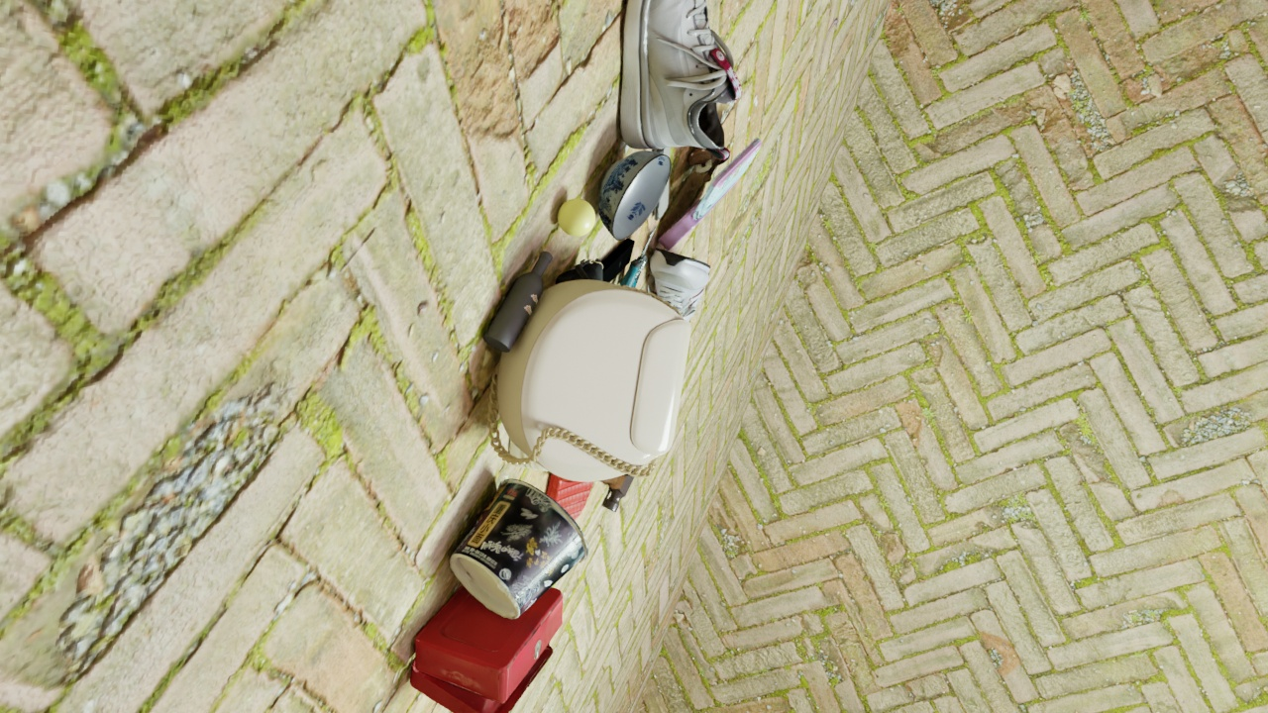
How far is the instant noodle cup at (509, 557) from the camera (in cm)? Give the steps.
Edges: (557, 503), (468, 593)
True size across the view ≈ 14.6 cm
Size in pixels = √((557 - 468)² + (593 - 503)²) = 127 px
Focal length ≈ 910 px
Depth = focal length × true size / size in pixels = 910 × 14.6 / 127 = 104.6 cm
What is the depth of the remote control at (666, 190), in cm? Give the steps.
Edges: (664, 151), (660, 219)
True size across the view ≈ 9.4 cm
Size in pixels = √((664 - 660)² + (219 - 151)²) = 68 px
Depth = focal length × true size / size in pixels = 910 × 9.4 / 68 = 125.8 cm
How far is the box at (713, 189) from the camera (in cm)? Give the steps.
Edges: (761, 143), (661, 248)
True size across the view ≈ 22.1 cm
Size in pixels = √((761 - 661)² + (248 - 143)²) = 145 px
Depth = focal length × true size / size in pixels = 910 × 22.1 / 145 = 138.7 cm
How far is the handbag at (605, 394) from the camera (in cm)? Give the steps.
Edges: (592, 280), (592, 482)
True size across the view ≈ 21.8 cm
Size in pixels = 482 - 280 = 202 px
Depth = focal length × true size / size in pixels = 910 × 21.8 / 202 = 98.2 cm
